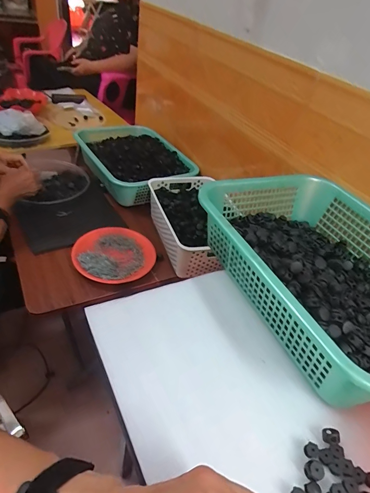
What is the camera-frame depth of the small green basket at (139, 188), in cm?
108.7
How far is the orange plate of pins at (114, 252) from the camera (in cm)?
80.4
